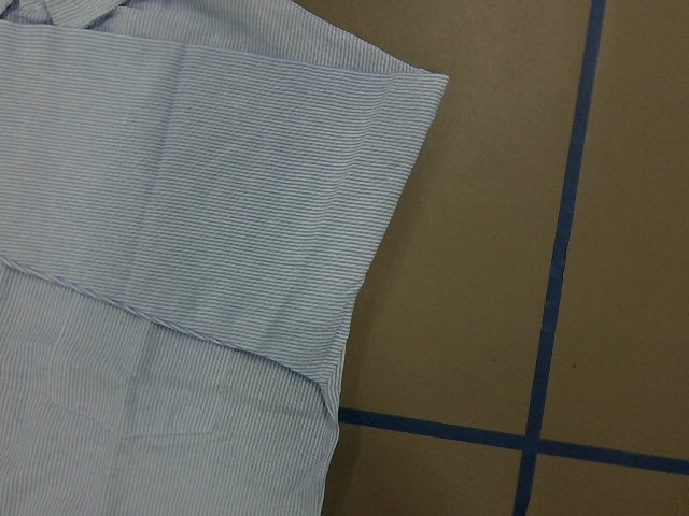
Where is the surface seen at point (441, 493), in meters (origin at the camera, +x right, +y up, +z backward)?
(0.064, -0.158, -0.330)

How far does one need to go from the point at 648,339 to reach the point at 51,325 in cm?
39.7

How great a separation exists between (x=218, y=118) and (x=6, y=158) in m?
0.143

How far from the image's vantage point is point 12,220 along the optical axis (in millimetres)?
326

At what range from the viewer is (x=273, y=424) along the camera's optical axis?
1.077ft

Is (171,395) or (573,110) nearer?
(171,395)

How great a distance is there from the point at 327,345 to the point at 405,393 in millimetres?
62

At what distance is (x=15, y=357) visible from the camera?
320 millimetres

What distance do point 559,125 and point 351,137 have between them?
0.471ft

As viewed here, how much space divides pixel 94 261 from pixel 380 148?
200 millimetres

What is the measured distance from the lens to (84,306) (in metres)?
0.321

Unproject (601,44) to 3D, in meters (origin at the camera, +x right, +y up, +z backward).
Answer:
(0.178, 0.148, -0.346)

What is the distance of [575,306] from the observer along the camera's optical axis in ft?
1.107

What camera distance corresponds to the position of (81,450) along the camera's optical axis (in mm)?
324

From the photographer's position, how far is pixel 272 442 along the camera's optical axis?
328 millimetres

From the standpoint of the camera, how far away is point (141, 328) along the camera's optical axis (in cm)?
31.9

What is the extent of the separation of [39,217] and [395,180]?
236mm

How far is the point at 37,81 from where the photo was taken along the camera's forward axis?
33.5 centimetres

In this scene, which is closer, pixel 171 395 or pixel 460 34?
pixel 171 395

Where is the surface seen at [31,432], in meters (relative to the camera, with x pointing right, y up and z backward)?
(-0.205, -0.115, -0.324)
